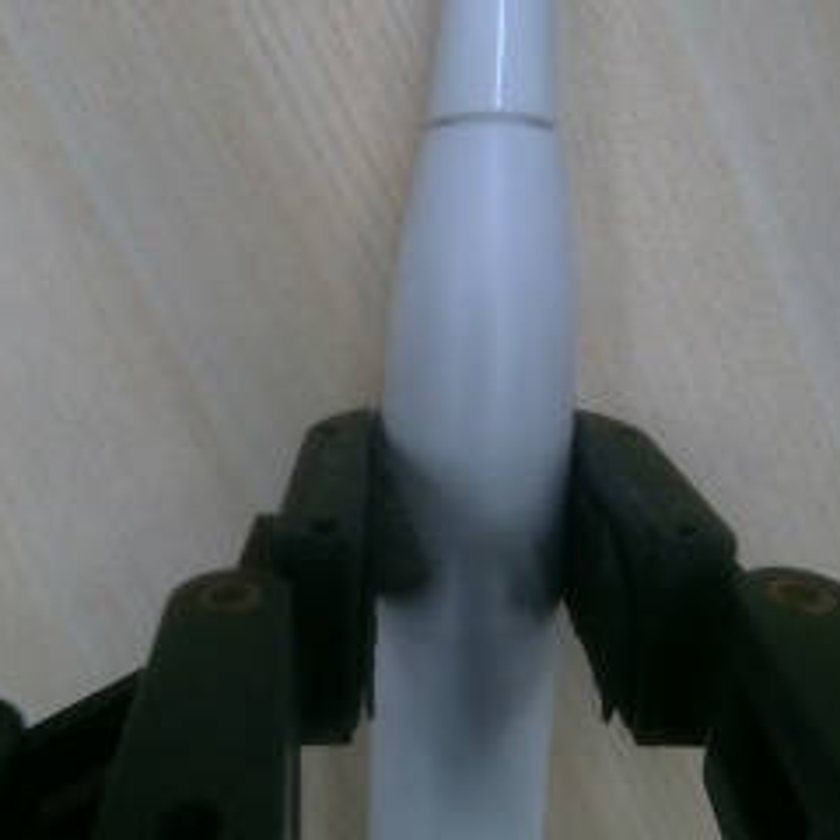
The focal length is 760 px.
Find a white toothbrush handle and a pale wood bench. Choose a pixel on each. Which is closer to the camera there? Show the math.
White toothbrush handle: pixel (481, 330), depth ≈ 8.1 cm
Pale wood bench: pixel (5, 264), depth ≈ 11.1 cm
Comparison: 8.1 < 11.1
Closer: white toothbrush handle
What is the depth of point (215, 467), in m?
0.117
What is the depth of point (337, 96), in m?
0.104
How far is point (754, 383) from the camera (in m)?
0.110
